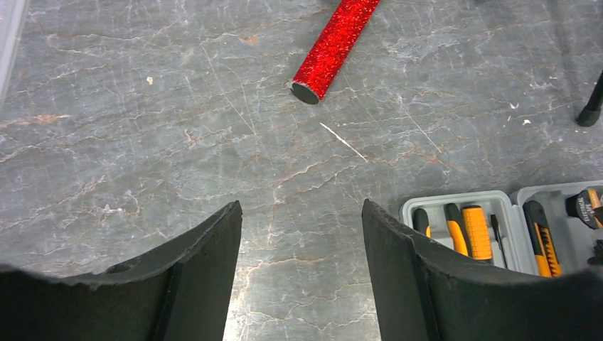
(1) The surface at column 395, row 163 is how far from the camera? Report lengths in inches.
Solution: 13.7 inches.
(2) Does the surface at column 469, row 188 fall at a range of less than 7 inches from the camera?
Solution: Nope.
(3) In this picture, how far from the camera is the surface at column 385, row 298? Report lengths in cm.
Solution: 10.7 centimetres.
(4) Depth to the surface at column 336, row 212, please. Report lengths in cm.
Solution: 33.2 centimetres.
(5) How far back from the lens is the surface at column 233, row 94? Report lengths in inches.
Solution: 13.8 inches.
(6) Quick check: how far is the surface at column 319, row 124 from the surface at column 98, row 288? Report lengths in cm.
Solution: 31.8 centimetres.
